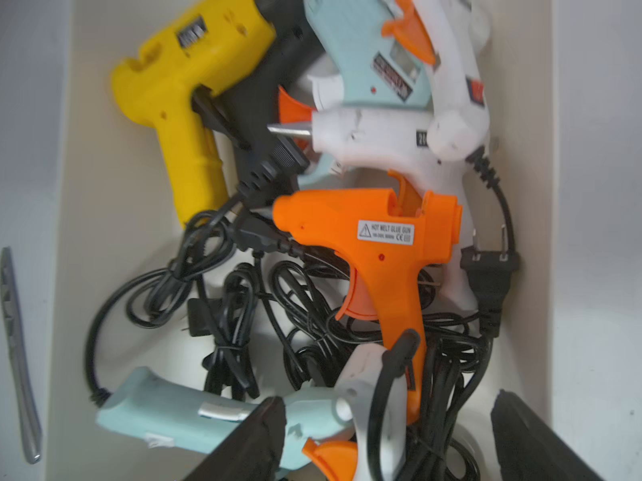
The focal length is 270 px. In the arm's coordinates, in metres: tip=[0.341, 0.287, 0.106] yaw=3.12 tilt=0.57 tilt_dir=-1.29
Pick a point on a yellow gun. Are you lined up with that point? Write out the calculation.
Yellow gun: pixel (208, 51)
Spot straight below the gripper: (376, 387)
Error right in the picture ≈ -0.094 m
Error up in the picture ≈ 0.155 m
Picture right, in the arm's axes = (cos(yaw), sin(yaw)) = (cos(3.12), sin(3.12)) = (-1.000, 0.022)
Picture up, in the arm's axes = (-sin(yaw), cos(yaw)) = (-0.022, -1.000)
Move = error right × picture right + error up × picture up = -0.094 × (-1.000, 0.022) + 0.155 × (-0.022, -1.000) = (0.091, -0.157) m
Target = tip + move = (0.341, 0.287) + (0.091, -0.157) = (0.432, 0.130) m
Distance to move = √(0.091² + (-0.157)²) = 0.181 m
Lined up (within 0.02 m)? 0.181 ≥ 0.02, so no
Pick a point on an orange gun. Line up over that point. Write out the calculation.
Orange gun: pixel (352, 221)
Spot straight below the gripper: (376, 387)
Error right in the picture ≈ -0.012 m
Error up in the picture ≈ 0.064 m
Picture right, in the arm's axes = (cos(yaw), sin(yaw)) = (cos(3.12), sin(3.12)) = (-1.000, 0.022)
Picture up, in the arm's axes = (-sin(yaw), cos(yaw)) = (-0.022, -1.000)
Move = error right × picture right + error up × picture up = -0.012 × (-1.000, 0.022) + 0.064 × (-0.022, -1.000) = (0.011, -0.064) m
Target = tip + move = (0.341, 0.287) + (0.011, -0.064) = (0.352, 0.223) m
Distance to move = √(0.011² + (-0.064)²) = 0.065 m
Lined up before the move (within 0.02 m)? 0.065 ≥ 0.02, so no
